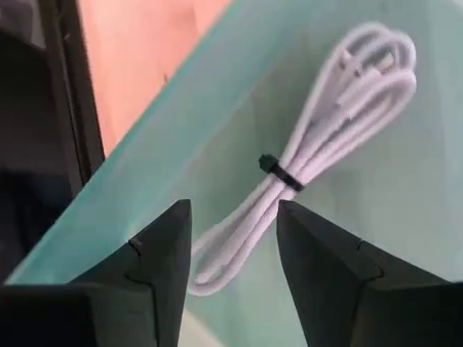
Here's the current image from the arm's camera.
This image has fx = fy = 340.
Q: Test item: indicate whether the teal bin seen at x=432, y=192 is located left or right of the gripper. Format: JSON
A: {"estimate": "right"}
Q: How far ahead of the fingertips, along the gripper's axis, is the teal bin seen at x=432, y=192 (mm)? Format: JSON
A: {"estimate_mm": 21}
